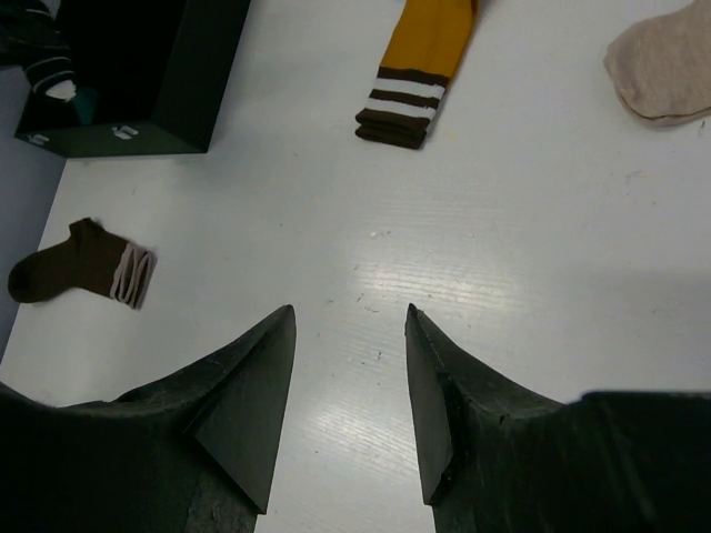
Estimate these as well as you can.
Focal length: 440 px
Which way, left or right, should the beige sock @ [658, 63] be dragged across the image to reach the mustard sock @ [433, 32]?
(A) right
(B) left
(B)
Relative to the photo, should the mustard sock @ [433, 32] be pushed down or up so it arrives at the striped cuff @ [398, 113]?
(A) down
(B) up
(A)
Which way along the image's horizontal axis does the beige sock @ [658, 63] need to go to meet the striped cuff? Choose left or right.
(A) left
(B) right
(A)
